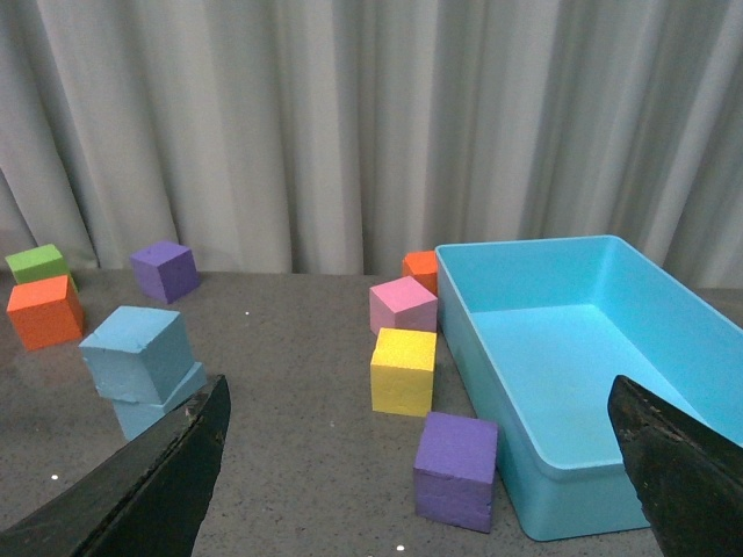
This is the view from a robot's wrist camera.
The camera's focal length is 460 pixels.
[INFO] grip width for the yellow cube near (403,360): 59 mm.
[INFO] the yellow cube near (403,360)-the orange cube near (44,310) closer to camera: The yellow cube.
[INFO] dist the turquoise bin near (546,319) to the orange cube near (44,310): 616 mm.
